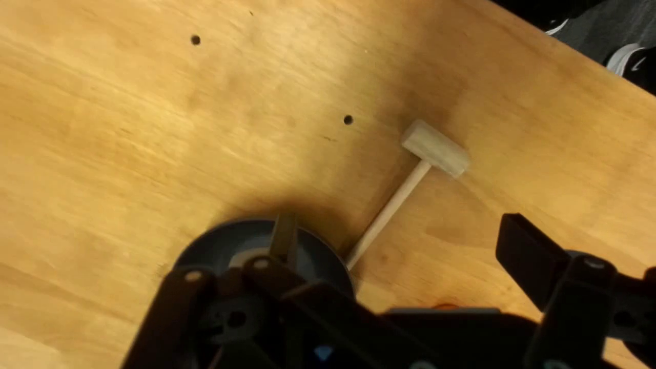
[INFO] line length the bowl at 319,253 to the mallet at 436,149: 148 millimetres
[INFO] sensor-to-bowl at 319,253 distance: 360 millimetres
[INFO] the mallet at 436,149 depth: 350 millimetres
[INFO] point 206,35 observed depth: 344 millimetres
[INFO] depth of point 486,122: 365 millimetres
